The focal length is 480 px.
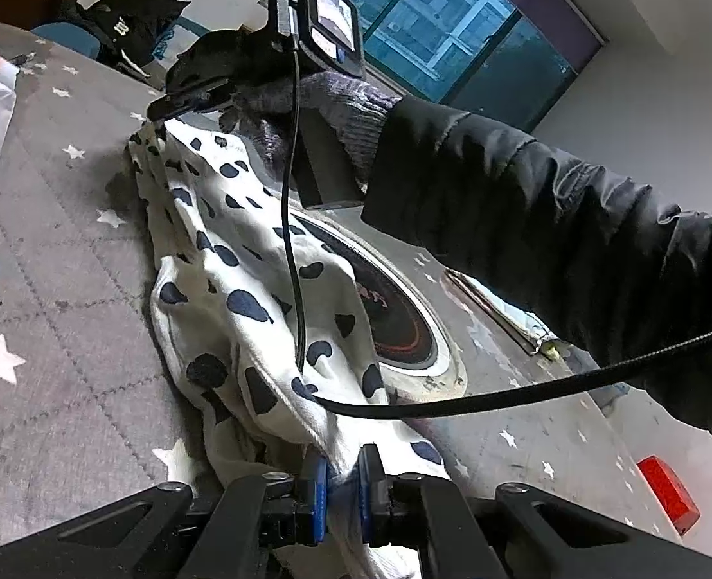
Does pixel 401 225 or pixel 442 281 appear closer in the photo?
pixel 401 225

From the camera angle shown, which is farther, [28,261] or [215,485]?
[28,261]

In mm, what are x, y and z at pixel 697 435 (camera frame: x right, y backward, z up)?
(1495, -1614, -585)

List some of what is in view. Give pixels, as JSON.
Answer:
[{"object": "round black-and-red cooktop ring", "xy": [403, 312]}]

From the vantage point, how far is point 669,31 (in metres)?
2.295

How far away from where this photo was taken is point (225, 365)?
217 mm

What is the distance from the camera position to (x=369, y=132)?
310 mm

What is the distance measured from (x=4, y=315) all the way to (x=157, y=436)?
0.308 ft

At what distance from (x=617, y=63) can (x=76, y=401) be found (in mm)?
3779

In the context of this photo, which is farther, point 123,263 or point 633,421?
point 633,421

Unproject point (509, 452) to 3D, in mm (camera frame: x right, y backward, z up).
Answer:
(140, -399, -145)

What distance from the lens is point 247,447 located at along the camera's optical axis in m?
0.195

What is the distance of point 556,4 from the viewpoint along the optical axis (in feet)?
9.172

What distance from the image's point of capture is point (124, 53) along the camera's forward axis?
1.400 metres

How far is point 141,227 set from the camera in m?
0.315

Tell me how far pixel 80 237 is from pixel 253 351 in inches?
5.93

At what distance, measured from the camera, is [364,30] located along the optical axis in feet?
9.169

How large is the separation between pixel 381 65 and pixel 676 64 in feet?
6.613
